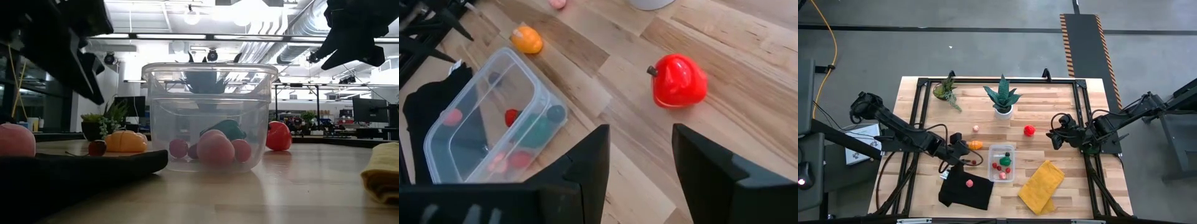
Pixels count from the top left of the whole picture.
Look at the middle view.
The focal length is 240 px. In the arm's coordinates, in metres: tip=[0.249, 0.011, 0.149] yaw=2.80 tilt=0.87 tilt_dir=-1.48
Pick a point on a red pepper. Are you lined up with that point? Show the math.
Red pepper: at (678, 81)
Going straight down, the gripper lands at: (701, 168)
Gap right in the image ≈ -0.003 m
Gap up in the image ≈ 0.078 m
Image right, in the arm's axes = (cos(yaw), sin(yaw)) = (cos(2.80), sin(2.80)) = (-0.942, 0.335)
Image up, in the arm's axes = (-sin(yaw), cos(yaw)) = (-0.335, -0.942)
Move = gap right · image right + gap up · image up = -0.003 · (-0.942, 0.335) + 0.078 · (-0.335, -0.942) = (-0.023, -0.074) m
New position = tip + move = (0.249, 0.011) + (-0.023, -0.074) = (0.226, -0.063) m
Length of the move = √((-0.023)² + (-0.074)²) = 0.077 m
Lined up (within 0.02 m)? 0.077 ≥ 0.02, so no
